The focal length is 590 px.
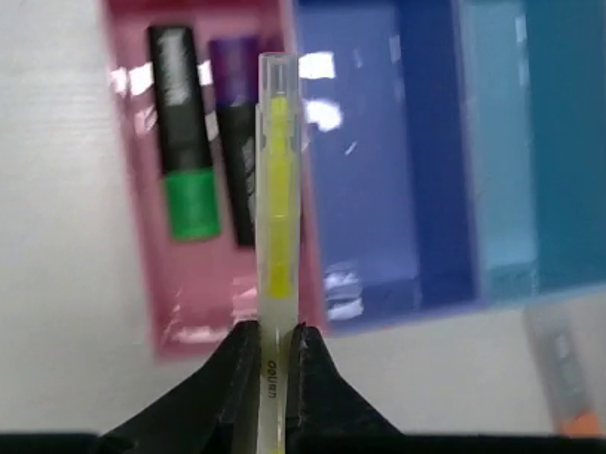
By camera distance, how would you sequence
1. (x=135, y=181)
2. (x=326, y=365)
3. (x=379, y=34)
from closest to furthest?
(x=326, y=365), (x=135, y=181), (x=379, y=34)

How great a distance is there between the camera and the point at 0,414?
11.57 inches

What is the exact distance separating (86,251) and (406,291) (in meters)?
0.168

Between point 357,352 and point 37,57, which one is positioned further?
point 357,352

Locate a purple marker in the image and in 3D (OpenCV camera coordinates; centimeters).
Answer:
(233, 134), at (-3.4, -4.5, 29.2)

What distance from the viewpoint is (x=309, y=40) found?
31.3 cm

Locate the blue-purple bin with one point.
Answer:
(378, 119)

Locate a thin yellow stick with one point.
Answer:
(278,193)

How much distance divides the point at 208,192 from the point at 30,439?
0.262m

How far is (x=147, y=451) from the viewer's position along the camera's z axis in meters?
0.068

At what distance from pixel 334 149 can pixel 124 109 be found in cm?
11.0

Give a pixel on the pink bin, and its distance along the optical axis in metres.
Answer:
(186, 288), 0.306 metres

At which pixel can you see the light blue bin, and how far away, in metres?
(541, 119), 0.328 metres

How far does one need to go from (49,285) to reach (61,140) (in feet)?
0.243

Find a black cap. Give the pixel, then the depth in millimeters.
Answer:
(180, 134), 286 millimeters

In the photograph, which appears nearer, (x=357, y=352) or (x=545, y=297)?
(x=545, y=297)

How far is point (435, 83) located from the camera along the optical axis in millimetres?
283

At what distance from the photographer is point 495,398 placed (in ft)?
1.139

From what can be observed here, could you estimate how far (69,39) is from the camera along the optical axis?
11.55 inches

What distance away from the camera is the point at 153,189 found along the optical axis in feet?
0.979

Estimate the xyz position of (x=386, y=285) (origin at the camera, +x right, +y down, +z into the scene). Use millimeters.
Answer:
(47, 33, 326)

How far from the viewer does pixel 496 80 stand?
334 mm

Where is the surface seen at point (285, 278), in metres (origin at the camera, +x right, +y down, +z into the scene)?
(-0.004, 0.013, 0.148)
